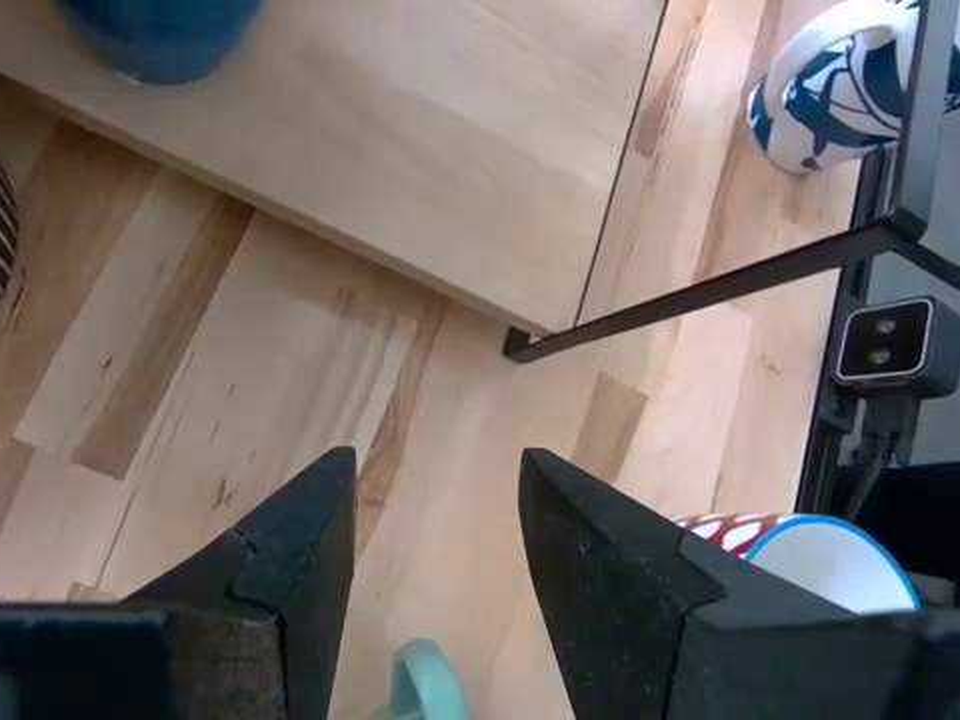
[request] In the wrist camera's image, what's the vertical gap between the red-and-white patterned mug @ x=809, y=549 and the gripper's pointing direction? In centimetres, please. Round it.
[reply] 8 down
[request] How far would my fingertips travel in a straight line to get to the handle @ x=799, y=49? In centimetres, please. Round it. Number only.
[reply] 37
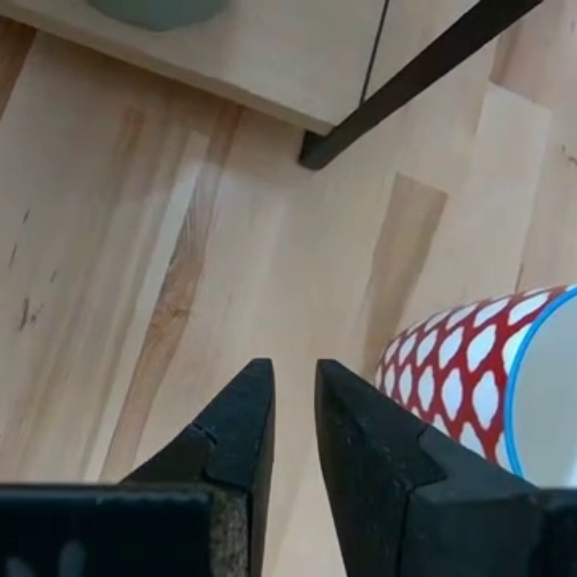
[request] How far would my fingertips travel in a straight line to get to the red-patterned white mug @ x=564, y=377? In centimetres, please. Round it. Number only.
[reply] 15
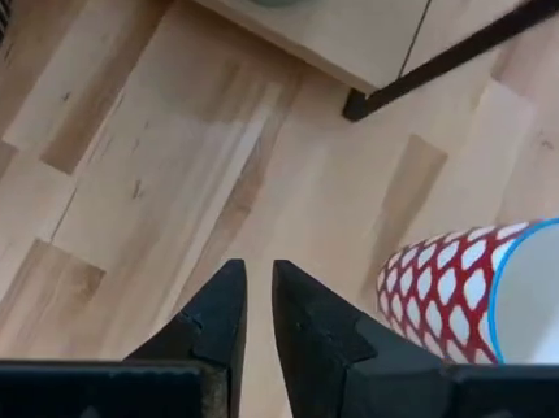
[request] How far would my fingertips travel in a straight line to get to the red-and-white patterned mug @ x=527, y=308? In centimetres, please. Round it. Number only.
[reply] 19
